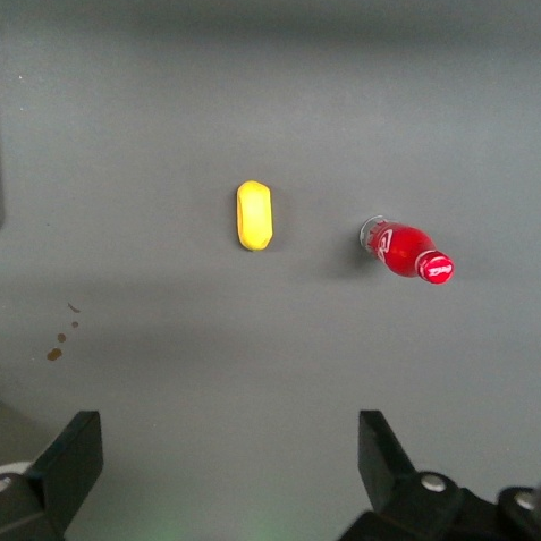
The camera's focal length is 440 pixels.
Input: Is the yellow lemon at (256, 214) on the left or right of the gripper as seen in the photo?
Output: That's right.
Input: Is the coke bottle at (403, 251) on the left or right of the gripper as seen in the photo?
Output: That's right.
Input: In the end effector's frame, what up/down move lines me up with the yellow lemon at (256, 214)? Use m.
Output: Move 0.071 metres up.
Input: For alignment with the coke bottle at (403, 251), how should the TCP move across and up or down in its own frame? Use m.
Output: You'd move 0.155 metres right and 0.036 metres up.
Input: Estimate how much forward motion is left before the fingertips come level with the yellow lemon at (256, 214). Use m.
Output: Still 0.360 metres.
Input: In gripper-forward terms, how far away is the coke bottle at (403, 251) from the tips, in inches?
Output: 11.0 inches forward.
